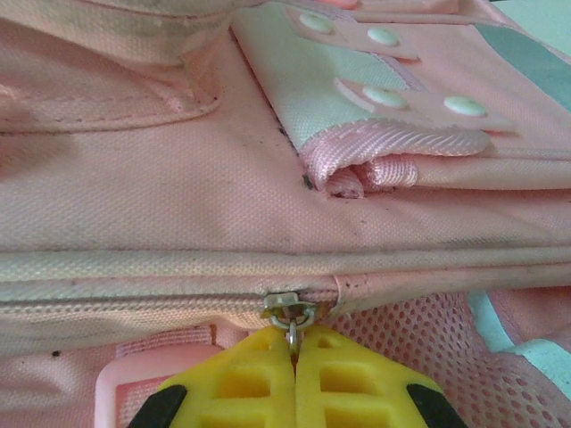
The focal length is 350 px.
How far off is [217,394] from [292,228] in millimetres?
36

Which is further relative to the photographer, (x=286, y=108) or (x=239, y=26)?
(x=239, y=26)

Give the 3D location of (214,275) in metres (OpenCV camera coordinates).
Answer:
(-0.015, 0.012, 0.073)

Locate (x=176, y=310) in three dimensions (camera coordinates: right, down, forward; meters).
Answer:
(-0.023, 0.019, 0.073)

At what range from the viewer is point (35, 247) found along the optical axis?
0.211 ft

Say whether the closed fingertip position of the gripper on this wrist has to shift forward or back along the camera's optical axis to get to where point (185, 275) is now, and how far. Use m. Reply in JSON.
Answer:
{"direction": "back", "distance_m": 0.022}

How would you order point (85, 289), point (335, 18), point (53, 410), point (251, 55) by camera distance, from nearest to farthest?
point (85, 289) < point (53, 410) < point (251, 55) < point (335, 18)

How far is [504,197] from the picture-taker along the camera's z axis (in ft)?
0.35

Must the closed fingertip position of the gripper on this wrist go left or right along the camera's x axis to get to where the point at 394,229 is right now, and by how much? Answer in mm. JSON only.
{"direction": "right", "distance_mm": 25}

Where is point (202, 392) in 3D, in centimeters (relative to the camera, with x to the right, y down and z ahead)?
(-1.5, 3.1, 6.2)

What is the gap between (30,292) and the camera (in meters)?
0.06

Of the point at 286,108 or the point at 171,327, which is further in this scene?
the point at 286,108

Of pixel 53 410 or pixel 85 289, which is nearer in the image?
pixel 85 289

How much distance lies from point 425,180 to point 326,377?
0.05m

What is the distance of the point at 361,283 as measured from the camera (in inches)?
3.26

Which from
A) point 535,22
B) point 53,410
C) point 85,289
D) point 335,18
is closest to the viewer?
point 85,289

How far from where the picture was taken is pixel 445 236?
0.09 m

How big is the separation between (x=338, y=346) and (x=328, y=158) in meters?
0.04

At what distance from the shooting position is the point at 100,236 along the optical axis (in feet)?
0.22

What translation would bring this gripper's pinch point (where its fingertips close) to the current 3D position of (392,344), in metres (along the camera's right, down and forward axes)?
(0.031, 0.005, 0.015)

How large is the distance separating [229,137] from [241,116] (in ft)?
0.04

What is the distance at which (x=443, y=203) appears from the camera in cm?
9.6

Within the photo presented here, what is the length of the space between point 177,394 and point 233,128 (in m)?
0.06

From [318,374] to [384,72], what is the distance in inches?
4.24

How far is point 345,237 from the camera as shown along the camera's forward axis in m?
0.08

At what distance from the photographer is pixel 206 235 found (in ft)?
0.24

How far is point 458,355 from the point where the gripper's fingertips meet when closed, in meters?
0.06
